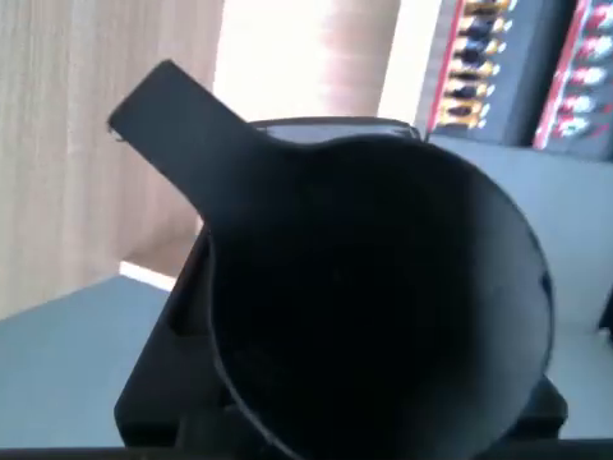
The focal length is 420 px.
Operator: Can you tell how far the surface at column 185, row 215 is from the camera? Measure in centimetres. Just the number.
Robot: 52.8
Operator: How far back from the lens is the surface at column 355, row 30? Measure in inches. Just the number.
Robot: 17.4
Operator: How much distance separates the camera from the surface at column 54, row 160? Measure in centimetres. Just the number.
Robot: 32.3
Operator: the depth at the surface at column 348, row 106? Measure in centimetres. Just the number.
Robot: 45.6
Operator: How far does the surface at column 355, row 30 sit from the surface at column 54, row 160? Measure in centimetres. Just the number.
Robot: 32.3
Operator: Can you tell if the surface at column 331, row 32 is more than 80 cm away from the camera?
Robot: Nope
